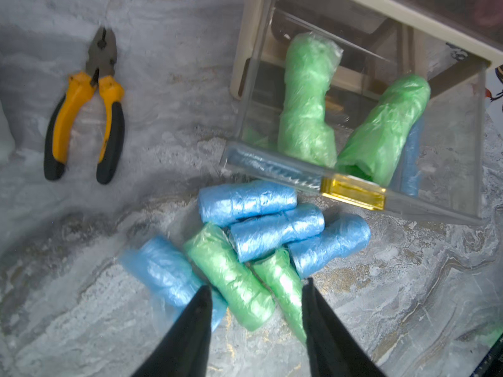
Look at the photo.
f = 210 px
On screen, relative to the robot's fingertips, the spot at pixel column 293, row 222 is higher.
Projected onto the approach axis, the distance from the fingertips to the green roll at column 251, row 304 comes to 7cm.
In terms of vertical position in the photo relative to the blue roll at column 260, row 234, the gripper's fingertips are further down.
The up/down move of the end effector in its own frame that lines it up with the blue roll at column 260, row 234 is 5cm down.
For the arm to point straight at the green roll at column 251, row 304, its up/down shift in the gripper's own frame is 10cm down.
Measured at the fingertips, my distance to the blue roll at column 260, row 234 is 12cm.
